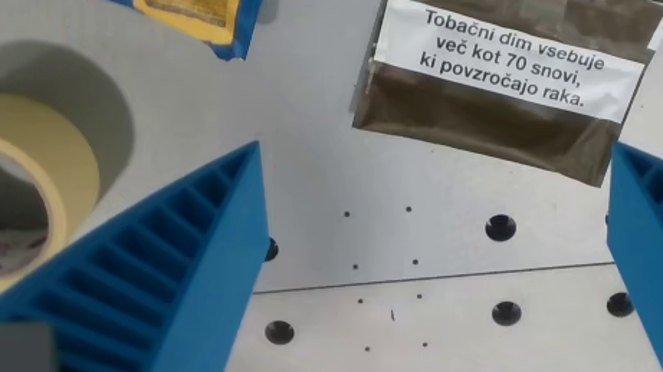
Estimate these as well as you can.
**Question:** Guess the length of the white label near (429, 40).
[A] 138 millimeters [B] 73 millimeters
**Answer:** [A] 138 millimeters

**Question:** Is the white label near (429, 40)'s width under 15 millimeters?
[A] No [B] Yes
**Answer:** [A] No

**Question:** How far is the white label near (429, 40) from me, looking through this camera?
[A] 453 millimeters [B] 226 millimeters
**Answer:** [A] 453 millimeters

